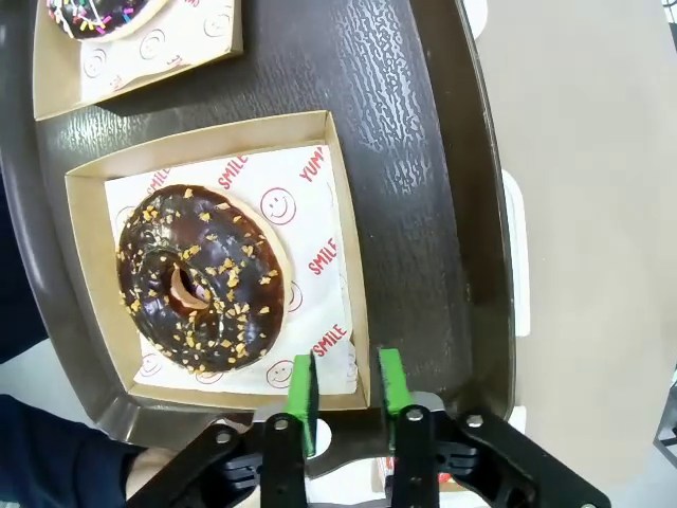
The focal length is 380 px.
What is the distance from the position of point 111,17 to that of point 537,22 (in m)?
0.366

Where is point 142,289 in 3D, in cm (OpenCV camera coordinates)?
(-9.1, 1.4, 16.2)

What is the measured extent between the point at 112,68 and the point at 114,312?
0.435 feet

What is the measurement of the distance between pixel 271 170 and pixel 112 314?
11.7 cm

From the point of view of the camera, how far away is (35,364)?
1.860 meters

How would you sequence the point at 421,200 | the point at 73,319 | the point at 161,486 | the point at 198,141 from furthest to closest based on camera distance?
the point at 73,319 → the point at 421,200 → the point at 198,141 → the point at 161,486

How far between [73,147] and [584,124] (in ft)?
1.416

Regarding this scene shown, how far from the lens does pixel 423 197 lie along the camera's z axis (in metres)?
0.169

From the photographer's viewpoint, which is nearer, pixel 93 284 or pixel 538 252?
pixel 93 284

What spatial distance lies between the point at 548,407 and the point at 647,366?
15.5cm

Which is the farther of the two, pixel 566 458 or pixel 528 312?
pixel 566 458

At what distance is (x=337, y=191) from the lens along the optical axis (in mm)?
163

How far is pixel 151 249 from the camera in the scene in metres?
0.154

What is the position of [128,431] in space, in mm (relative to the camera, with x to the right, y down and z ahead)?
(-154, 127, 233)

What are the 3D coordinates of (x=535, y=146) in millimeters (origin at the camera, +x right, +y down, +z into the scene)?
(194, -110, 331)

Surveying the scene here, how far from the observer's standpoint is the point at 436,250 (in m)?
0.175

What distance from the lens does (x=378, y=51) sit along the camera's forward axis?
153mm

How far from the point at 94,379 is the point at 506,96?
42.5cm

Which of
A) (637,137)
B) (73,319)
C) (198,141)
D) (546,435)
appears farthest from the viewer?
(546,435)

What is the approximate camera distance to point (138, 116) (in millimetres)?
171

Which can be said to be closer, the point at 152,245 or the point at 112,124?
the point at 152,245

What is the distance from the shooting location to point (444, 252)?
175 millimetres

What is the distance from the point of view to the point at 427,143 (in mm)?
162
